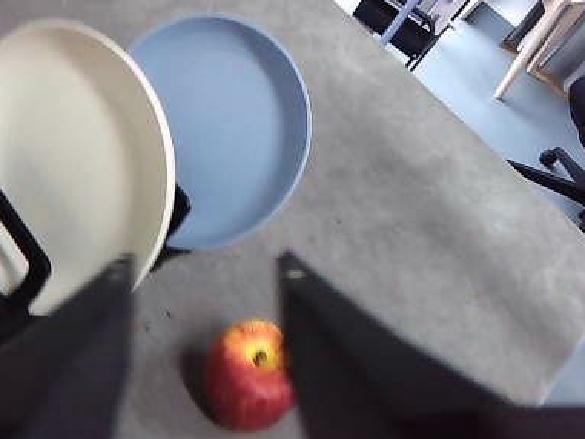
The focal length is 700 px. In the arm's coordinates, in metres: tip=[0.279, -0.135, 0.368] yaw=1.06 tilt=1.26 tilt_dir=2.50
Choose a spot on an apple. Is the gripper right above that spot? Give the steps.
Apple: pixel (247, 375)
Going straight down, the gripper lands: below the picture
Error right in the picture ≈ 0.152 m
Error up in the picture ≈ 0.185 m
Picture right, in the arm's axes = (cos(yaw), sin(yaw)) = (cos(1.06), sin(1.06)) = (0.489, 0.872)
Picture up, in the arm's axes = (-sin(yaw), cos(yaw)) = (-0.872, 0.489)
Move = error right · picture right + error up · picture up = 0.152 · (0.489, 0.872) + 0.185 · (-0.872, 0.489) = (-0.087, 0.223) m
Goal = tip + move = (0.279, -0.135) + (-0.087, 0.223) = (0.192, 0.088) m
Distance to move = √((-0.087)² + 0.223²) = 0.239 m
Lined up (within 0.02 m)? 0.239 ≥ 0.02, so no
